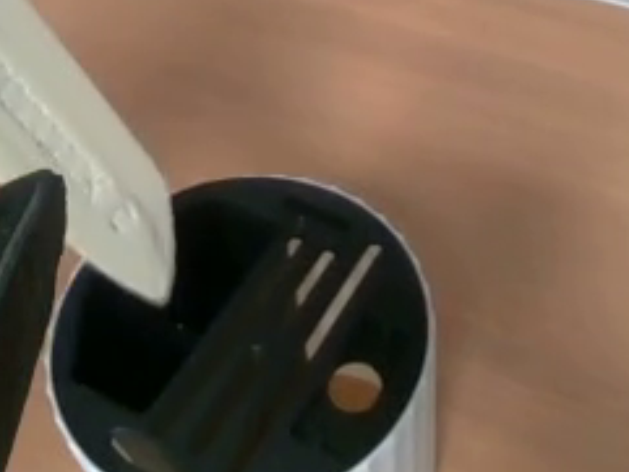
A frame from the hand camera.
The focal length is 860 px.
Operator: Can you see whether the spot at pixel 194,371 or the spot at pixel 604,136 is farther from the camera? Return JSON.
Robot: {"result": "spot at pixel 604,136"}
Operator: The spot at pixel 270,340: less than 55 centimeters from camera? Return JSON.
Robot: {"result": true}
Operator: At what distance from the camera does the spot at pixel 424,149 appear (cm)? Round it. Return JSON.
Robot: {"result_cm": 66}
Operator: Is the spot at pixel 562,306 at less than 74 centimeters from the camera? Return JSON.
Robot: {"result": true}
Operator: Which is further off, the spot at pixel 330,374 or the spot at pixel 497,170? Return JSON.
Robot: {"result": "spot at pixel 497,170"}
